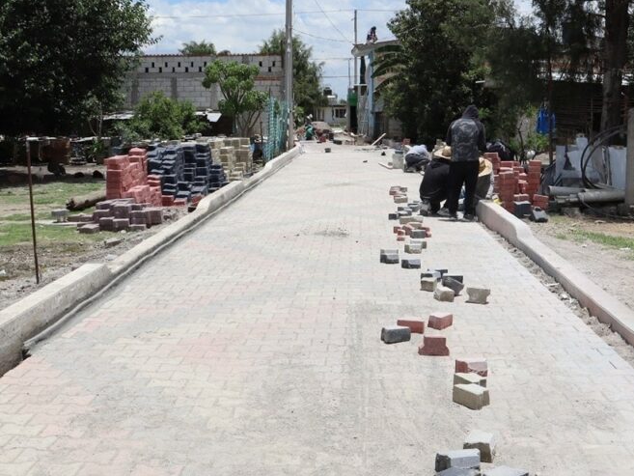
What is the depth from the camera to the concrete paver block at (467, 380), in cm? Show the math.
Opposite edges: (453, 378), (486, 379)
Physical span across the line of sight ≈ 20.6 cm
Apparent span = √((486 - 453)² + (379 - 378)²) = 33 px
Focal length ≈ 830 px
Distance from the camera = focal length · physical span / apparent span = 830 · 20.6 / 33 = 518.1 cm
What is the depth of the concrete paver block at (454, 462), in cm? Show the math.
Opposite edges: (434, 462), (480, 457)
Physical span across the line of sight ≈ 21.6 cm
Apparent span = √((480 - 434)² + (462 - 457)²) = 46 px
Distance from the camera = focal length · physical span / apparent span = 830 · 21.6 / 46 = 389.7 cm
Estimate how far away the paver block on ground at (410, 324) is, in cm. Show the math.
Opposite edges: (396, 324), (425, 326)
Physical span across the line of sight ≈ 21.7 cm
Apparent span = √((425 - 396)² + (326 - 324)²) = 29 px
Distance from the camera = focal length · physical span / apparent span = 830 · 21.7 / 29 = 621.1 cm
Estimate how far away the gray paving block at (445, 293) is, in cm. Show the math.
Opposite edges: (433, 292), (454, 292)
Physical span across the line of sight ≈ 19.1 cm
Apparent span = 454 - 433 = 21 px
Distance from the camera = focal length · physical span / apparent span = 830 · 19.1 / 21 = 754.9 cm
